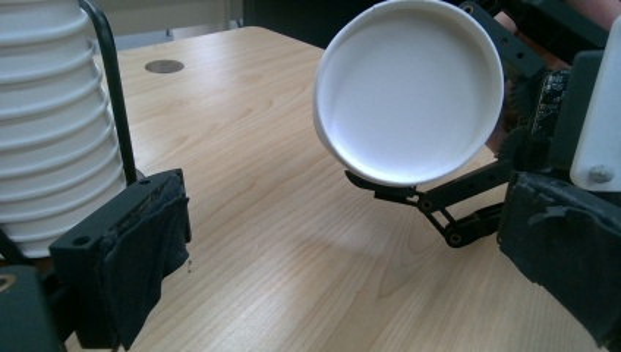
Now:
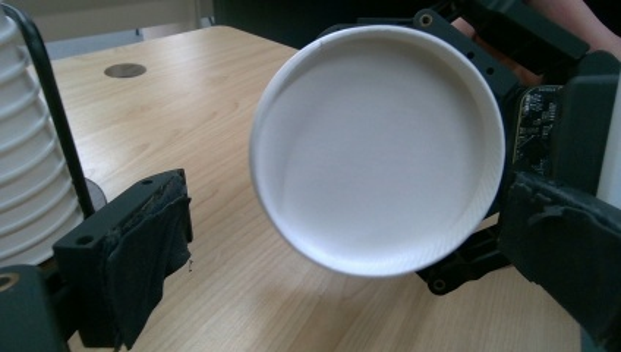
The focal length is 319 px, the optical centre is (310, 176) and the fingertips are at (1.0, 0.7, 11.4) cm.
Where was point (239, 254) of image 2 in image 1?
[276, 246]
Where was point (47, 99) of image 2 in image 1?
[109, 86]
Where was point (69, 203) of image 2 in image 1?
[119, 186]
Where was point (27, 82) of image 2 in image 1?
[92, 70]
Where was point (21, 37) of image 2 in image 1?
[92, 26]
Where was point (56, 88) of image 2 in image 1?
[118, 76]
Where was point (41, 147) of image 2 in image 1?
[100, 131]
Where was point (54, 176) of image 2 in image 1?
[109, 160]
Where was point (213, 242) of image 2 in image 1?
[250, 234]
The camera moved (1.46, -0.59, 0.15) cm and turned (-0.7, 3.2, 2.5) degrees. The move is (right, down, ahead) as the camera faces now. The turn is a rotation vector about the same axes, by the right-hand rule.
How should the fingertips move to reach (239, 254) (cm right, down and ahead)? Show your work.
Same point in image 1: (276, 246)
Lens distortion: small
Without the rotation = (276, 246) rotated by (0.7, -3.2, -2.5) degrees = (261, 244)
Disparity in x = 261 − 239 = 22 px
Pixels from centre = 261 − 310 = -49 px
Depth = (focal length × move right − pixels from centre × move ahead) ÷ disparity = (319 × 1.46 − (-49) × 0.15) ÷ 22 = (465.74 − (-7.35)) ÷ 22 = 473.09 ÷ 22 = 21.5 cm
Right of the camera = (x − centre x) × depth ÷ focal length = (239 − 310) × 21.5 ÷ 319 = -4.8 cm
Down from the camera = (y − centre y) × depth ÷ focal length = (254 − 176) × 21.5 ÷ 319 = 5.3 cm
From the fingertips = (right, down, depth) − fingertips = (-4.8, 5.3, 21.5) − (1.0, 0.7, 11.4) = (-5.8, 4.6, 10.1) cm
Would the fingertips close on that exact spot? no
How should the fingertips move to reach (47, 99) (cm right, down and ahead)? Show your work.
Same point in image 1: (109, 86)
Lens distortion: small
Without the rotation = (109, 86) rotated by (0.7, -3.2, -2.5) degrees = (78, 88)
Disparity in x = 78 − 47 = 31 px
Pixels from centre = 78 − 310 = -232 px
Depth = (focal length × move right − pixels from centre × move ahead) ÷ disparity = (319 × 1.46 − (-232) × 0.15) ÷ 31 = (465.74 − (-34.8)) ÷ 31 = 500.54 ÷ 31 = 16.1 cm
Right of the camera ≈ -13.4 cm
Down from the camera ≈ -4.0 cm
From the fingertips = (right, down, depth) − fingertips = (-13.4, -4.0, 16.1) − (1.0, 0.7, 11.4) = (-14.4, -4.7, 4.7) cm
Would the fingertips close on that exact spot? no
